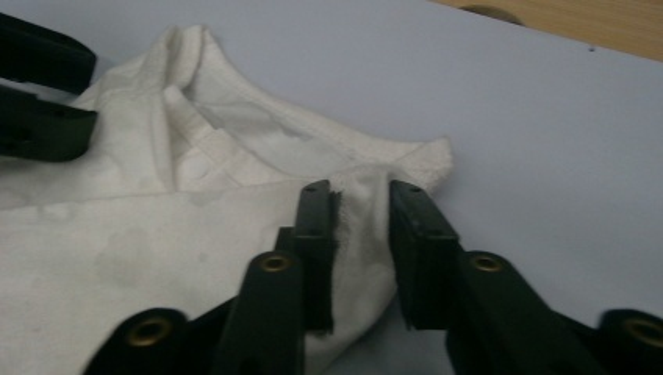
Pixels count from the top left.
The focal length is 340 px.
(1) what depth is the surface at [211, 172] at
Measure in m. No need to be exact.
Solution: 0.11
(2) Determine the distance from the surface at [80, 207] to the surface at [189, 36]. Measure in m. No need to be exact.
Solution: 0.09
(3) The surface at [163, 132] and the surface at [538, 117]: distance (m)? No need to be exact.
Solution: 0.14
(4) Tell me if the surface at [605, 85] is nearer to the camera than 0.08 metres. Reply YES or NO.
Solution: NO.
(5) i need the depth for the surface at [80, 207]
Measure in m. No need to be exact.
Solution: 0.10
(6) Which would the camera see as farther away: the surface at [189, 36] or the surface at [163, 132]?
Solution: surface at [189, 36]
(7) What's the depth to the surface at [538, 117] (m)? No need to be exact.
Solution: 0.13
